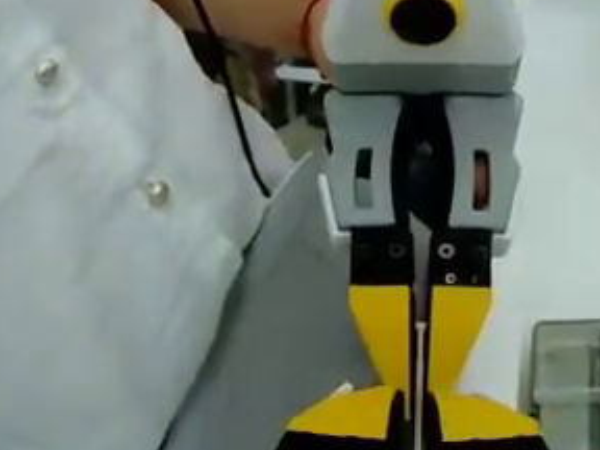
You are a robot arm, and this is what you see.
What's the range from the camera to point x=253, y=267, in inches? 11.7
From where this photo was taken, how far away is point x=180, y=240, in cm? 23.2
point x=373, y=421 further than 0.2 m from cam nope
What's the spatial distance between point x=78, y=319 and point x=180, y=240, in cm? 7.1
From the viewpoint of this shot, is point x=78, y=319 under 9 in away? yep
